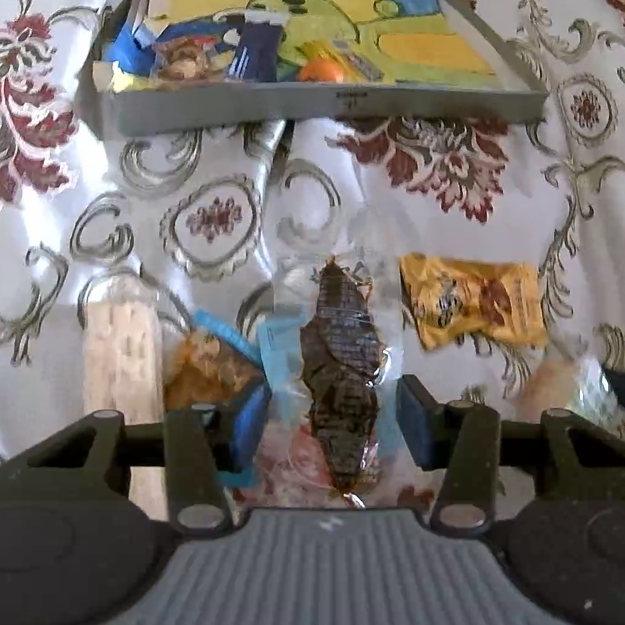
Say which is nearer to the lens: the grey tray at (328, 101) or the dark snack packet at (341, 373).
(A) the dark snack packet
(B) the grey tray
A

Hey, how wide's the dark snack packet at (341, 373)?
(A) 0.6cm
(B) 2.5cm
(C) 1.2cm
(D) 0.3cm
B

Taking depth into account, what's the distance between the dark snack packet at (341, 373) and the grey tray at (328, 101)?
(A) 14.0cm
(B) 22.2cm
B

